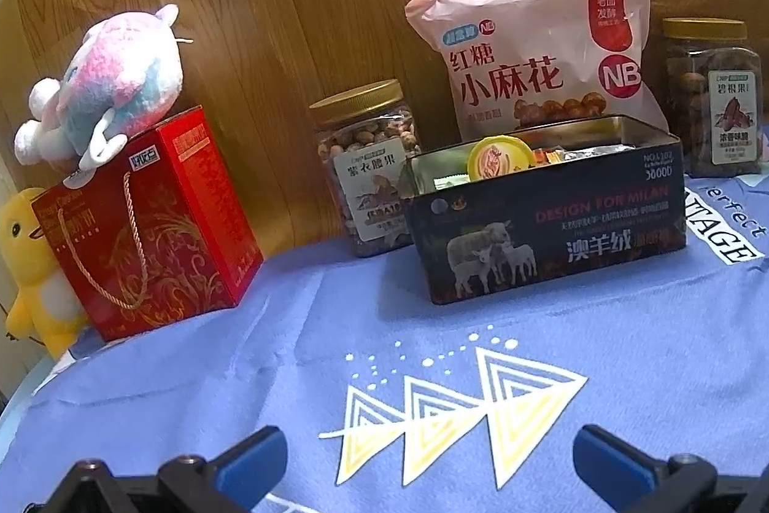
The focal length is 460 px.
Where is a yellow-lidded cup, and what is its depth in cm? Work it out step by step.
Location: (500, 157)
Endpoints: (466, 163), (530, 147)
Size in pixels = √((530 − 466)² + (163 − 147)²) = 66 px
Actual size ≈ 4.5 cm
Depth = focal length × actual size ÷ size in pixels = 460 × 4.5 ÷ 66 = 31.4 cm
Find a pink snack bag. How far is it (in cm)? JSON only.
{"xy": [539, 54], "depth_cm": 35.2}
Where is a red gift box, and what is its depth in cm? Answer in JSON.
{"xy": [149, 227], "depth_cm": 36.9}
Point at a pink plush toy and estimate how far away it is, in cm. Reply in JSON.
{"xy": [112, 85], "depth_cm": 27.8}
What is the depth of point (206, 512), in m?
0.069
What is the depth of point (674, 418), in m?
0.197
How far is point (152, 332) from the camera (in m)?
0.398
